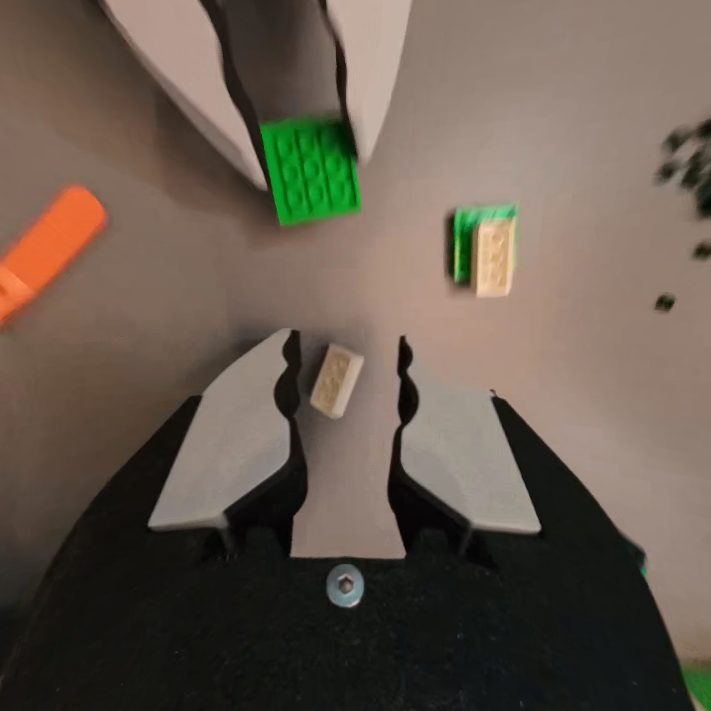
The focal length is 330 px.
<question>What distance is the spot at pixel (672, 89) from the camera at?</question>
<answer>17.0cm.</answer>
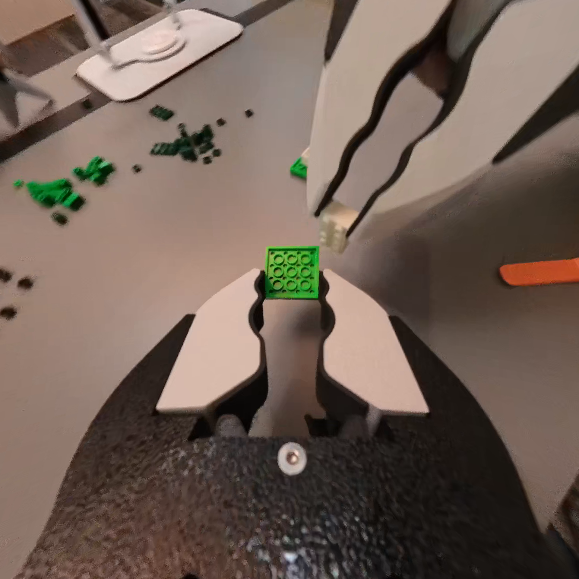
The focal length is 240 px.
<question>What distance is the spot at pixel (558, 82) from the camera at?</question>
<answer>7.1cm.</answer>
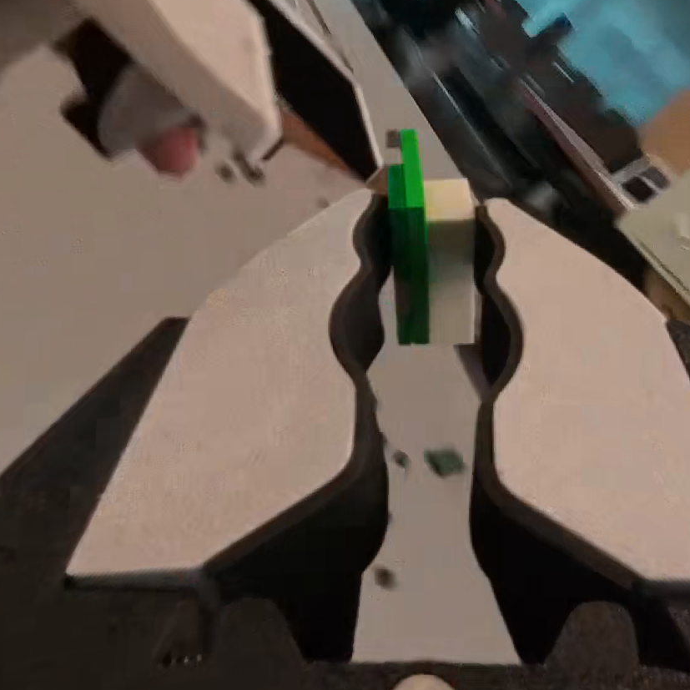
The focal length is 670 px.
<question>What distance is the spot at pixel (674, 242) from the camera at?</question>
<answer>44.8cm.</answer>
